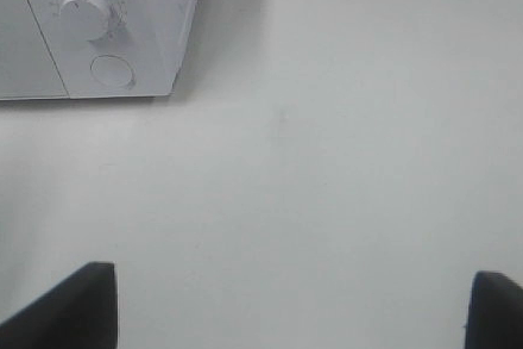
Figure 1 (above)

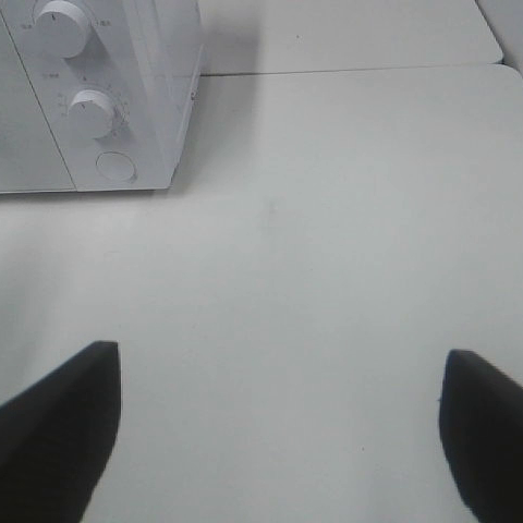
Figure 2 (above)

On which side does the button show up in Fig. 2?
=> left
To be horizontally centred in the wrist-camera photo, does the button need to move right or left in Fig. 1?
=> right
